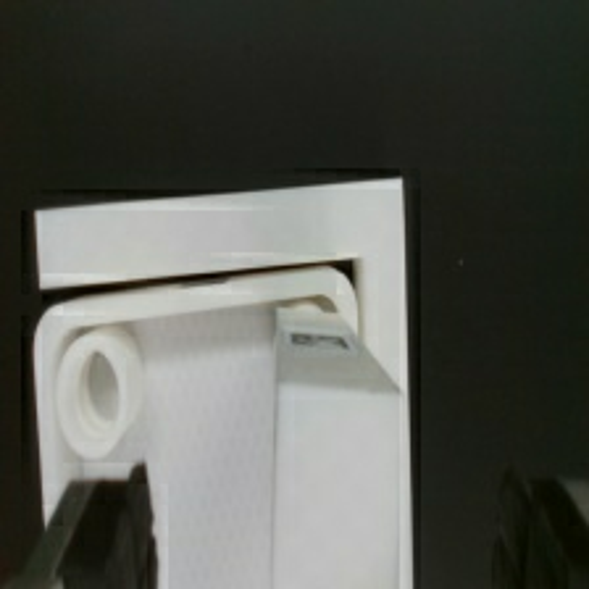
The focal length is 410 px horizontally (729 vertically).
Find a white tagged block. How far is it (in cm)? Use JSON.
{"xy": [337, 427], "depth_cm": 10.0}
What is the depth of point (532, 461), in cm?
23.3
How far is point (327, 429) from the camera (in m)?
0.100
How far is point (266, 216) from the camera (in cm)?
19.7
